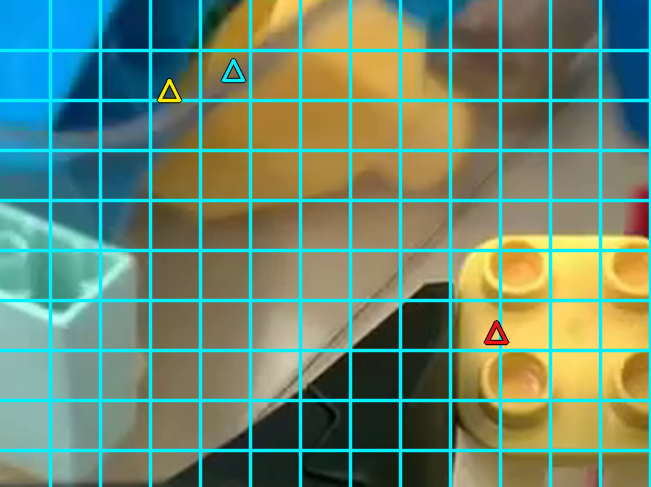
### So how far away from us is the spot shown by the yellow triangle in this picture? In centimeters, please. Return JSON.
{"value_cm": 19.6}

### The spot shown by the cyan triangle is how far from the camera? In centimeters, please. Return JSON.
{"value_cm": 17.0}

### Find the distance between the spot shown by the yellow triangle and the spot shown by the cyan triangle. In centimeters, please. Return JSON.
{"value_cm": 3.1}

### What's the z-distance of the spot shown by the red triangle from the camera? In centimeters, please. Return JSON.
{"value_cm": 10.3}

